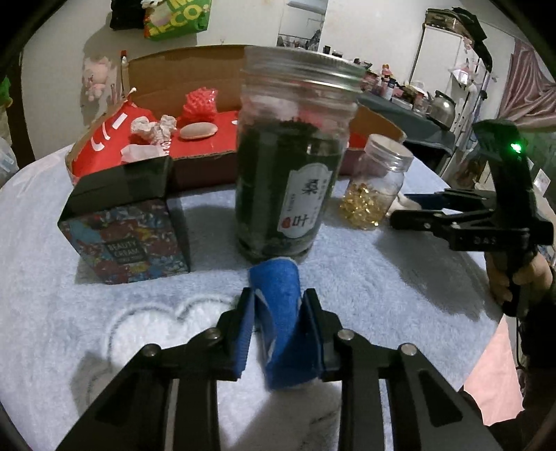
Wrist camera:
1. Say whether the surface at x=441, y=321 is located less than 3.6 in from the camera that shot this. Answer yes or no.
No
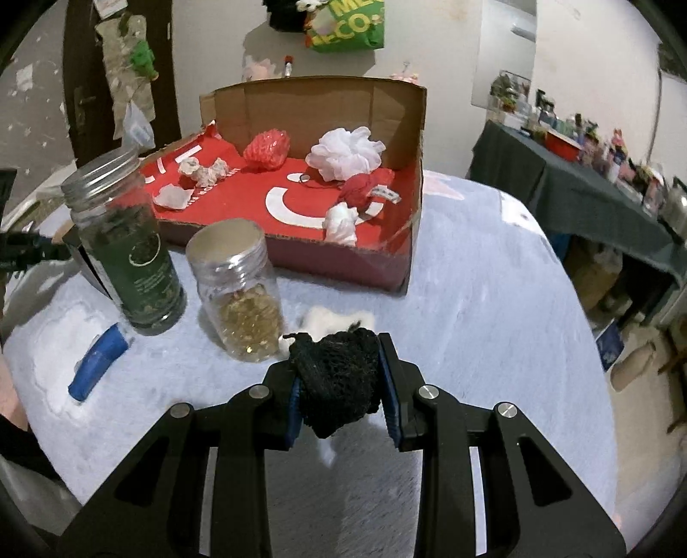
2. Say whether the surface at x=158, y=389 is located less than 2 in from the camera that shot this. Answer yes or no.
No
